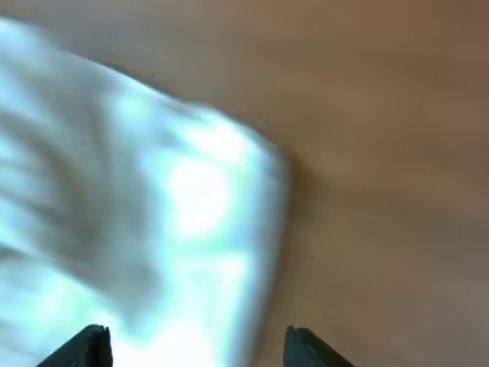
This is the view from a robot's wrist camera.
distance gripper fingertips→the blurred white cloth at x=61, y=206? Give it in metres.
0.141

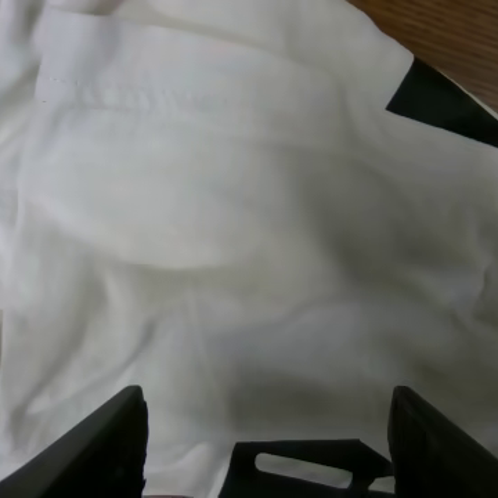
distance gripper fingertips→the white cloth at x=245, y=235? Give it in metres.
0.067

